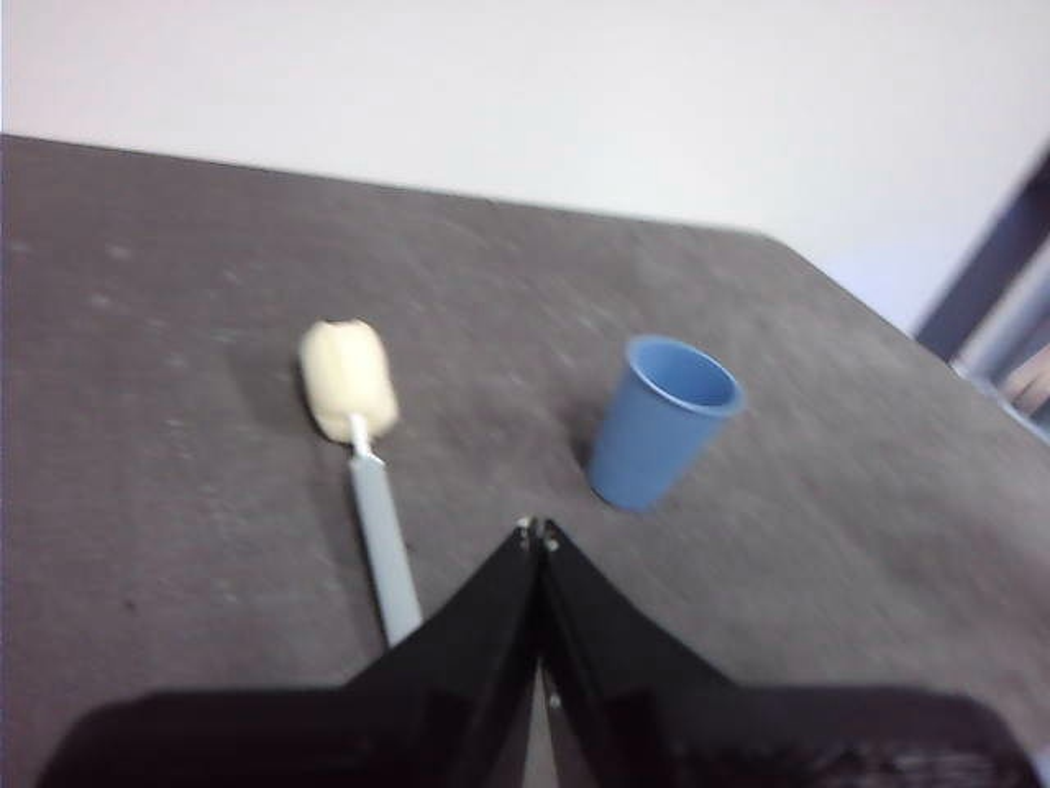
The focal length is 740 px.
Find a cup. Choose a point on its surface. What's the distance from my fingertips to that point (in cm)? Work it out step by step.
Where the fingertips would meet: at (536, 545), depth: about 13.3 cm
Cup: at (650, 414), depth: about 48.0 cm
Ahead = object depth - fingertip depth = 48.0 - 13.3 = 34.7 cm
Right of the fingertips: about 7.3 cm
Down from the fingertips: about -1.4 cm
Total distance = sqrt(ahead^2 + right^2 + down^2) = sqrt(34.7^2 + 7.3^2 + (-1.4)^2) = 35.5 cm
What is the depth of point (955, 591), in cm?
58.8
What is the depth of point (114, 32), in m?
0.633
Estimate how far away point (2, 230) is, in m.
0.534
